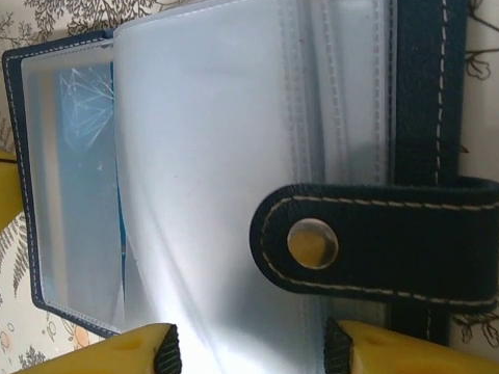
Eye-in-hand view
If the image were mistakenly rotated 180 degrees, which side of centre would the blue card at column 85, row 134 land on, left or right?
right
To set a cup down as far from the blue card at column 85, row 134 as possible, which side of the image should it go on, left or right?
right
